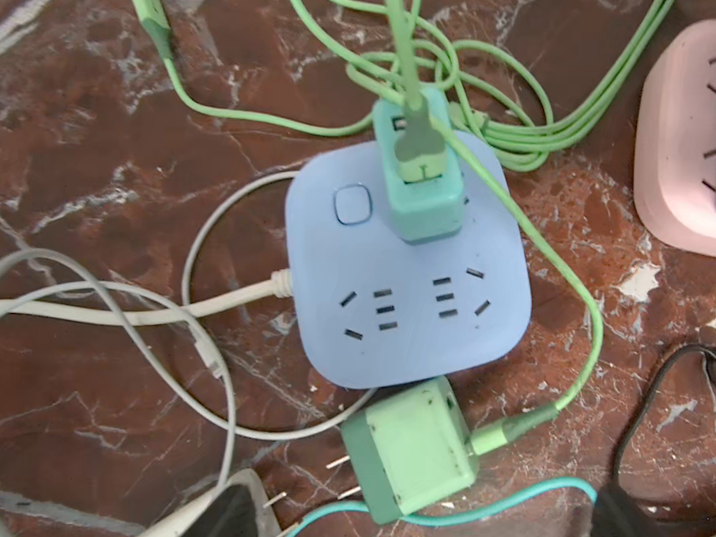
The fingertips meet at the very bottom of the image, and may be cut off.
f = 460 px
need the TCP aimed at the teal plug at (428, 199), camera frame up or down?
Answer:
Up
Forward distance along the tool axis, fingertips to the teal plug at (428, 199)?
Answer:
~8.1 centimetres
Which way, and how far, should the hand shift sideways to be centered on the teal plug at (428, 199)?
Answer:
0.4 centimetres to the right
